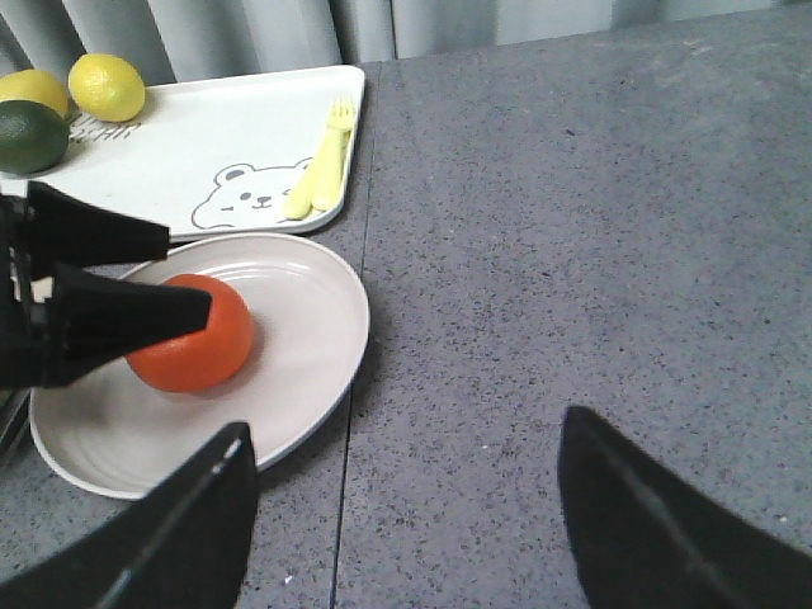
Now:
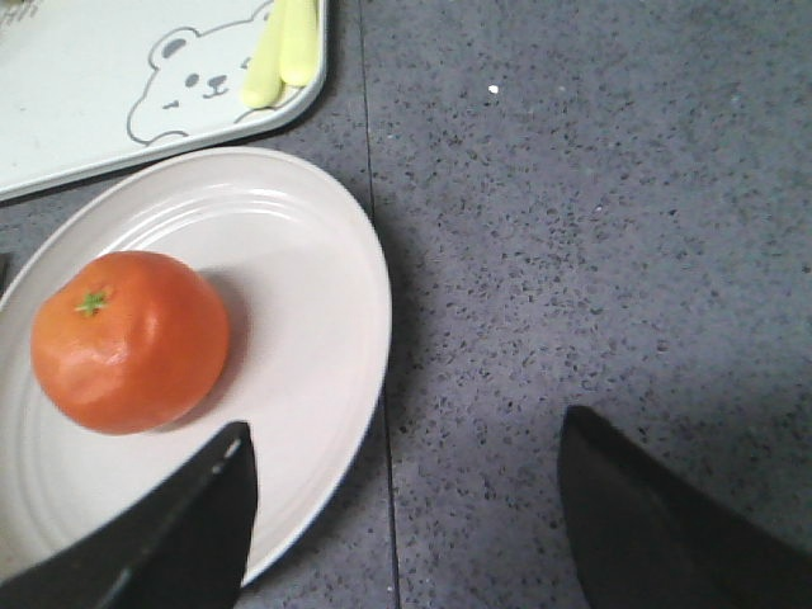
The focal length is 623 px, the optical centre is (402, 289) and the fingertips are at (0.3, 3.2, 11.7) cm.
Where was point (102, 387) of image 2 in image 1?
[162, 362]
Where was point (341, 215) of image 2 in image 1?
[342, 284]
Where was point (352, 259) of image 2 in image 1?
[345, 309]
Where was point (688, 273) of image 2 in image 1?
[553, 344]
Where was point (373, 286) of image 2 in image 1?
[356, 326]
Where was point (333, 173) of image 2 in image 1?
[343, 258]
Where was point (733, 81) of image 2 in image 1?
[596, 247]
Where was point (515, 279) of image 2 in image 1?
[449, 337]
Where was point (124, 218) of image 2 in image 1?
[186, 268]
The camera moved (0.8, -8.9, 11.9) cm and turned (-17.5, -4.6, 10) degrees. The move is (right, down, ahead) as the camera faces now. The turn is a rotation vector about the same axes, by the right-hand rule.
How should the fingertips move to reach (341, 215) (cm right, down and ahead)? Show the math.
Same point in image 1: (342, 284)
Lens distortion: small
Corrected for the turn = (342, 284) rotated by (17.5, 4.6, -10) degrees = (374, 95)
Shift in y = 95 - 215 = -120 px
Pixels from centre = 95 - 289 = -194 px
Depth = (focal length * move down - pixels from centre * move ahead) / shift = (623 * (-8.9) - (-194) * 11.9) / (-120) = (-5544.7 - (-2308.6)) / (-120) = -3236.1 / (-120) = 27.0 cm
Right of the camera = (x - centre x) * depth / focal length = (341 - 402) * 27.0 / 623 = -2.6 cm
Down from the camera = (y - centre y) * depth / focal length = (215 - 289) * 27.0 / 623 = -3.2 cm
From the fingertips = (right, down, depth) - fingertips = (-2.6, -3.2, 27.0) - (0.3, 3.2, 11.7) = (-2.9, -6.4, 15.3) cm
Between the fingers? no
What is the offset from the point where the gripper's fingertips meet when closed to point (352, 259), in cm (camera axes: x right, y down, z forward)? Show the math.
Same point in image 1: (345, 309)
Lens distortion: small
Corrected for the turn = (345, 309) rotated by (17.5, 4.6, -10) degrees = (382, 121)
Shift in y = 121 - 259 = -138 px
Pixels from centre = 121 - 289 = -168 px
Depth = (focal length * move down - pixels from centre * move ahead) / shift = (623 * (-8.9) - (-168) * 11.9) / (-138) = (-5544.7 - (-1999.2)) / (-138) = -3545.5 / (-138) = 25.7 cm
Right of the camera = (x - centre x) * depth / focal length = (352 - 402) * 25.7 / 623 = -2.1 cm
Down from the camera = (y - centre y) * depth / focal length = (259 - 289) * 25.7 / 623 = -1.2 cm
From the fingertips = (right, down, depth) - fingertips = (-2.1, -1.2, 25.7) - (0.3, 3.2, 11.7) = (-2.4, -4.4, 14.0) cm
Between the fingers? no
